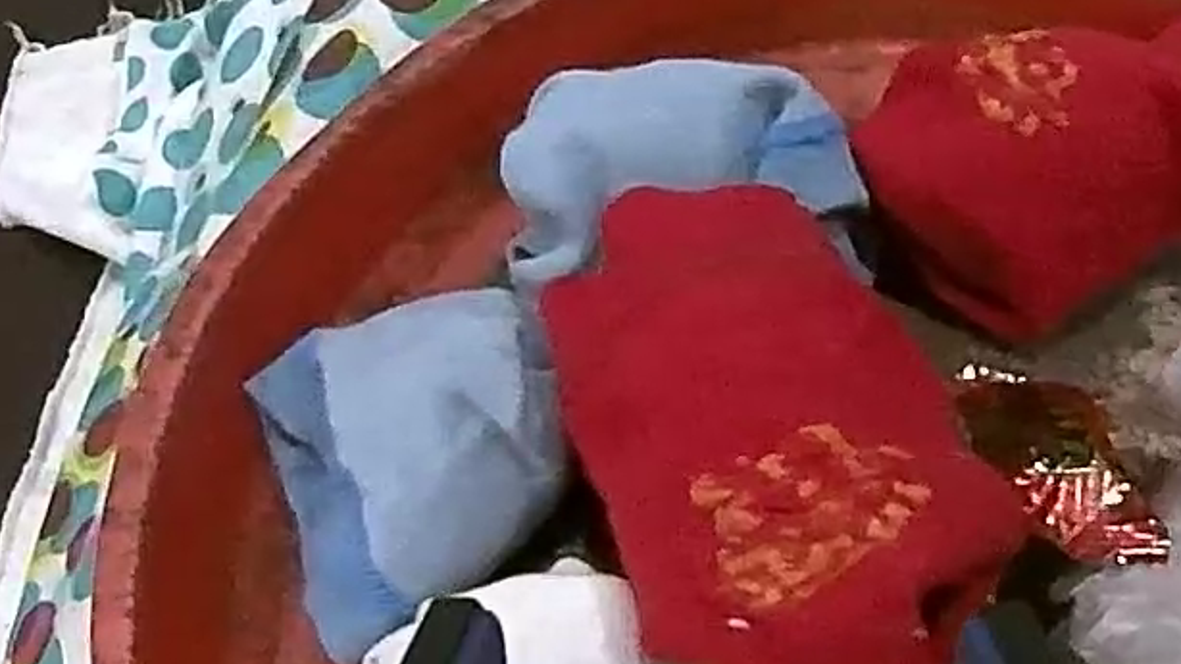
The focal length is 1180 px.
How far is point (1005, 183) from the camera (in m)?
0.24
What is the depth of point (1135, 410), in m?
0.26
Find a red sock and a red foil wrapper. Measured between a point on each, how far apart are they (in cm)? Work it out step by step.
Red sock: at (804, 522), depth ≈ 16.2 cm
Red foil wrapper: at (1030, 426), depth ≈ 22.4 cm
Offset across the image ≈ 4.9 cm
Depth offset = 22.4 - 16.2 = 6.2 cm
Total distance = sqrt(offset across the image^2 + depth offset^2) = sqrt(4.9^2 + 6.2^2) = 7.9 cm
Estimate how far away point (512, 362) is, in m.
0.20
